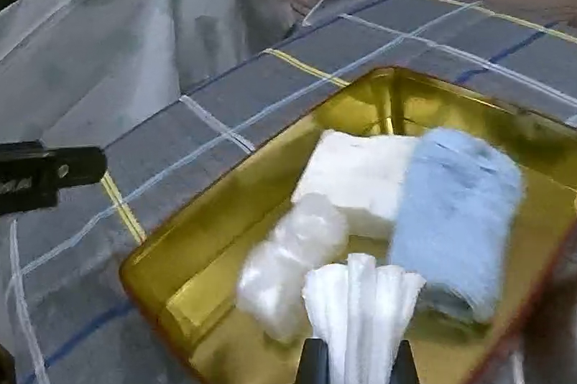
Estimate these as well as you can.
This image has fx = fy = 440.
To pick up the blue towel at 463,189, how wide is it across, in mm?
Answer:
That'd be about 60 millimeters.
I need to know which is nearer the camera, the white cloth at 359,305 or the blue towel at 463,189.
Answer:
It's the white cloth.
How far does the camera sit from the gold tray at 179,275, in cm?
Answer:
Somewhere near 25.2 centimeters.
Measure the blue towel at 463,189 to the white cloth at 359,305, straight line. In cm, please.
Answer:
I get 14.5 centimeters.
